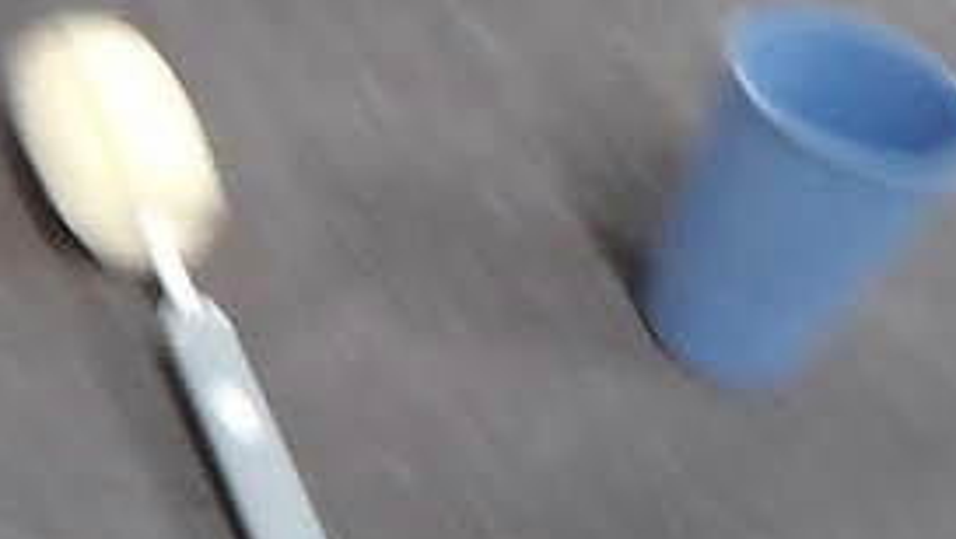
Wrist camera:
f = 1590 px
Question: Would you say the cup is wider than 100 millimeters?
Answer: No

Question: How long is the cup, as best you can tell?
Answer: Approximately 121 millimeters

